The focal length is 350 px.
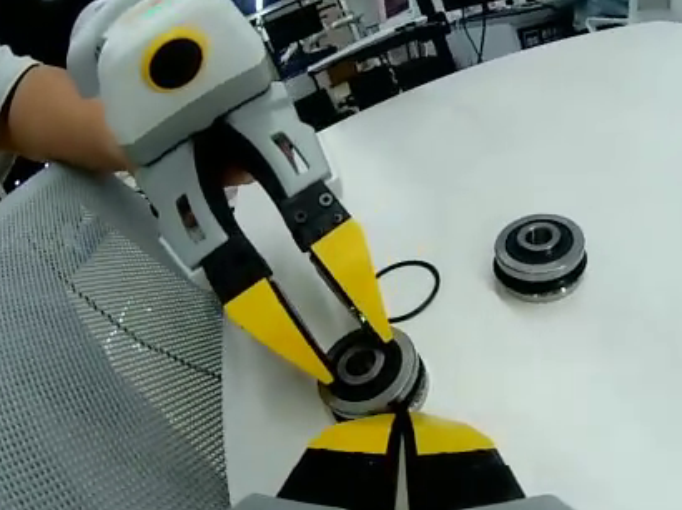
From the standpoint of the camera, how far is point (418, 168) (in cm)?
29.2

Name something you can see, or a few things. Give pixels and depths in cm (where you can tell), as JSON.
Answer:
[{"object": "wheel", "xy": [371, 374], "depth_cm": 12.4}, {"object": "thin black ring", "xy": [436, 286]}]

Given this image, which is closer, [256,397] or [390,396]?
[390,396]

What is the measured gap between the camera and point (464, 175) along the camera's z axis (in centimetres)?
24.9

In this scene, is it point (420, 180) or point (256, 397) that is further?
point (420, 180)

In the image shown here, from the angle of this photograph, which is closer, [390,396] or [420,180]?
[390,396]

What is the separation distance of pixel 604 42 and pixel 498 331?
67.5 cm

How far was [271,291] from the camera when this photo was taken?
0.132 metres

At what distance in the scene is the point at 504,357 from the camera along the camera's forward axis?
0.123m

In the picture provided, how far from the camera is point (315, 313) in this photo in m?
0.200

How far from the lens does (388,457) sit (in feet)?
0.252

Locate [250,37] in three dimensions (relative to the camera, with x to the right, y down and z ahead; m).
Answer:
(-0.042, -0.093, 0.128)

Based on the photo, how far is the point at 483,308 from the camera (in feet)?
0.484

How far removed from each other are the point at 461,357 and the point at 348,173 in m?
0.251

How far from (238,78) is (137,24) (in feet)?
0.181

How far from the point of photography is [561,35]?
1.460 metres

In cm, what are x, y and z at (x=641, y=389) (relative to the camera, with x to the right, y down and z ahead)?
(10.0, 4.8, 8.1)

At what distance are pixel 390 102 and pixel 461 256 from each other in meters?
0.439
